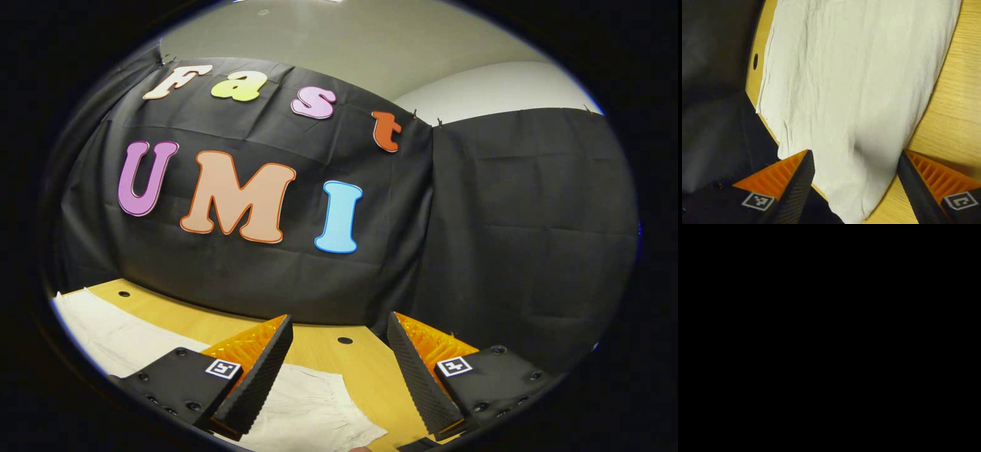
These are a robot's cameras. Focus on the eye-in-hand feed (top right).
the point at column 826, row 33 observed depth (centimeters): 19.8
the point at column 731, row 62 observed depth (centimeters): 56.4
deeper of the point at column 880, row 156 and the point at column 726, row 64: point at column 726, row 64
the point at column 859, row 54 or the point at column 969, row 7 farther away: point at column 859, row 54
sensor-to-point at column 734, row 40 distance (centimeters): 53.7
